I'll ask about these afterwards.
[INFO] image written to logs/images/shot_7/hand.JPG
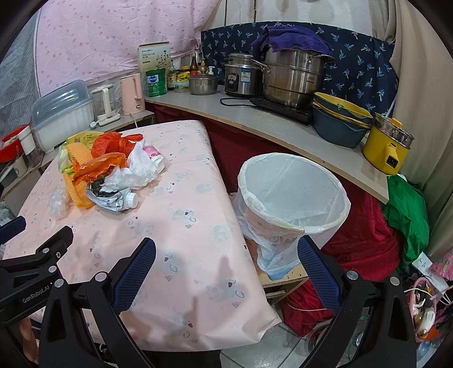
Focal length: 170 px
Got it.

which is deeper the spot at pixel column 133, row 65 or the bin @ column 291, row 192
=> The spot at pixel column 133, row 65.
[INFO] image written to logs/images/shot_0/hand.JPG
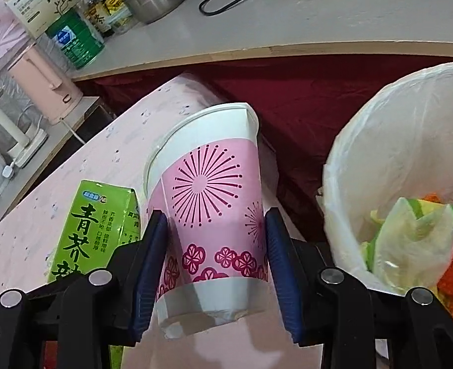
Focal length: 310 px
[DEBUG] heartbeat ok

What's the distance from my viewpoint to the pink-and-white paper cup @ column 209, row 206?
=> Approx. 11.4 cm.
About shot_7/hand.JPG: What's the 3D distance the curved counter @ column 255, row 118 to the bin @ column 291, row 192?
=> Approx. 30.0 cm.
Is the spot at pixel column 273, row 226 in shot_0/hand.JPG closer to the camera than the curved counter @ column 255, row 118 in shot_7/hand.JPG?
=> Yes.
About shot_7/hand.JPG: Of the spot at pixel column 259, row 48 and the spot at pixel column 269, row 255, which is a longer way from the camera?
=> The spot at pixel column 259, row 48.
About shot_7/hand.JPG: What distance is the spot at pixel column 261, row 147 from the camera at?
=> Approx. 65.9 cm.
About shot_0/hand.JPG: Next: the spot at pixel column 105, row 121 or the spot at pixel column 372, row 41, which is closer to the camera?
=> The spot at pixel column 372, row 41.
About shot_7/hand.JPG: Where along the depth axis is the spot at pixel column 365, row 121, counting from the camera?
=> Approx. 40.4 cm.
